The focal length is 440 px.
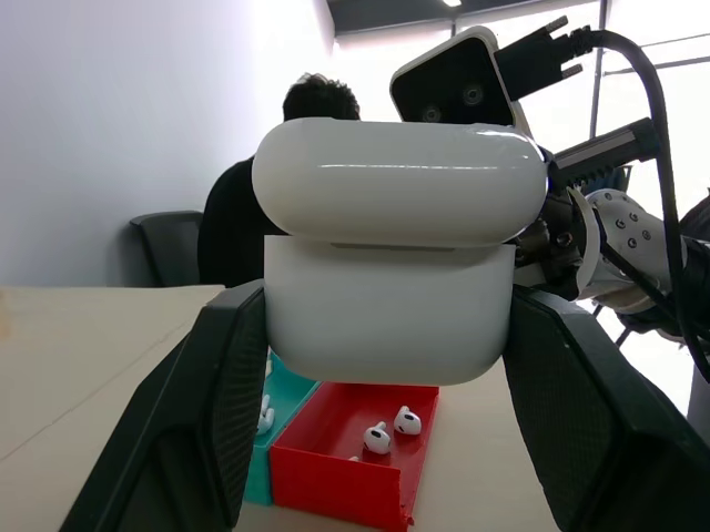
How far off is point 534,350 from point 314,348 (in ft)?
0.136

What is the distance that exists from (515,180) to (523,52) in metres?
0.114

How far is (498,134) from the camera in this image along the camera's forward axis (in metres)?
0.077

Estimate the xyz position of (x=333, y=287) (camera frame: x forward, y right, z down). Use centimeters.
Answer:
(8.5, -0.4, 0.4)

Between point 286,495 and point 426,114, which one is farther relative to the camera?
point 286,495

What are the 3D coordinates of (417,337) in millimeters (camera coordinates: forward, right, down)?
(85, 12, 13)

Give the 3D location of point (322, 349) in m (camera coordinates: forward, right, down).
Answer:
(0.086, -0.006, 0.016)

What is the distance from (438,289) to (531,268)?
0.113 metres

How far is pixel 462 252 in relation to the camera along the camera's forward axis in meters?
0.084

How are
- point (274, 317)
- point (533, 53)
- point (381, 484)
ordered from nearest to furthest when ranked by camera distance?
point (274, 317)
point (533, 53)
point (381, 484)

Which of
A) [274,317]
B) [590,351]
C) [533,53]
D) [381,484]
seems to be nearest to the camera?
[590,351]

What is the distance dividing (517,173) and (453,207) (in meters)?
0.012

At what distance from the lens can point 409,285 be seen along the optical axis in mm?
84

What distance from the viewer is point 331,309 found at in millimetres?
85

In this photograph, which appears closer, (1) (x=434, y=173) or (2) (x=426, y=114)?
(1) (x=434, y=173)

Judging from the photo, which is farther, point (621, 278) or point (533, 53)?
point (621, 278)

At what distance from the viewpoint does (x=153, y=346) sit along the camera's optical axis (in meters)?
0.501

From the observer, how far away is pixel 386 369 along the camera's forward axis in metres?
0.088

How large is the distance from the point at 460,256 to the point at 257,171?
0.135 ft

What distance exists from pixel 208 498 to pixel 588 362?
0.060 meters

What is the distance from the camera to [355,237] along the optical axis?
0.080m

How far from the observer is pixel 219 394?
64mm

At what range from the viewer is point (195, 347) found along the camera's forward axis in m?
0.069
